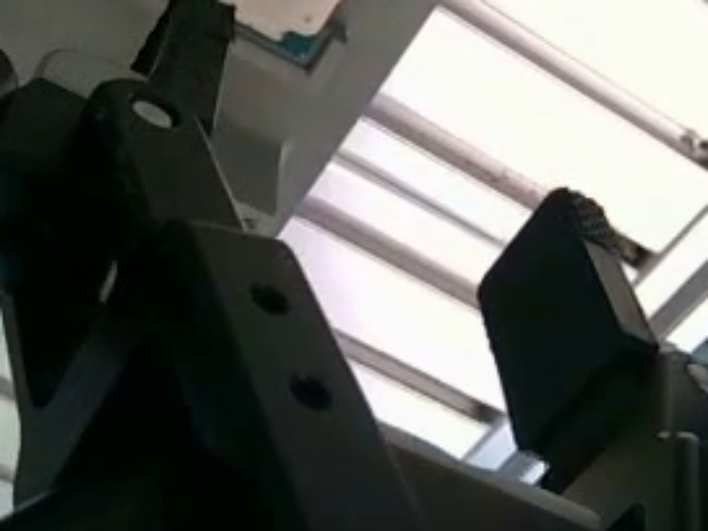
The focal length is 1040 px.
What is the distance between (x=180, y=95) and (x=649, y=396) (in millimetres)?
66

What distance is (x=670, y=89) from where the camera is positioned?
0.974 feet

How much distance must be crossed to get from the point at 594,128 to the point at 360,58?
7.5 cm

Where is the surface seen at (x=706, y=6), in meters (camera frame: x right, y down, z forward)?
(0.097, -0.071, 0.282)

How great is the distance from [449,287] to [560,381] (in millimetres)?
203

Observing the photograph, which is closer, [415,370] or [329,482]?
[329,482]

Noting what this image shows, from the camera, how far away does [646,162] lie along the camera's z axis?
1.020 ft

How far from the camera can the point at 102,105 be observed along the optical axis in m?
0.111

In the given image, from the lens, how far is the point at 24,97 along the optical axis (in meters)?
0.112

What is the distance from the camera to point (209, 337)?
83mm

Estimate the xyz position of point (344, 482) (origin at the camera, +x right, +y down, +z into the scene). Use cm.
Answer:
(-0.1, 1.5, 7.5)

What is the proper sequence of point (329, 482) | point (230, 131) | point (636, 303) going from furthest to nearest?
point (230, 131)
point (636, 303)
point (329, 482)

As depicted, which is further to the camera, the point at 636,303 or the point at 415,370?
the point at 415,370

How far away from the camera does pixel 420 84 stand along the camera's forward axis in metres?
0.293

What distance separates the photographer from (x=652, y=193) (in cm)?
31.8

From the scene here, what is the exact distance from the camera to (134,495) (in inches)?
3.05

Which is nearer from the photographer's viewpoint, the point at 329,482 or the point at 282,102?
the point at 329,482

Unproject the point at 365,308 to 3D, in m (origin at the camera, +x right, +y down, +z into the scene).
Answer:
(0.004, 0.014, 0.340)

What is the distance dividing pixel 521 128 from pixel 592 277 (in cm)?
17.0

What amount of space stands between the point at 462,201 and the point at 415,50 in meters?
0.054

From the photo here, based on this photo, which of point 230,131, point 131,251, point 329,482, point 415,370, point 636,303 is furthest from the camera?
point 415,370

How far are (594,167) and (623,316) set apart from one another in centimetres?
18.6

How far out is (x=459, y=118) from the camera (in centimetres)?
30.0
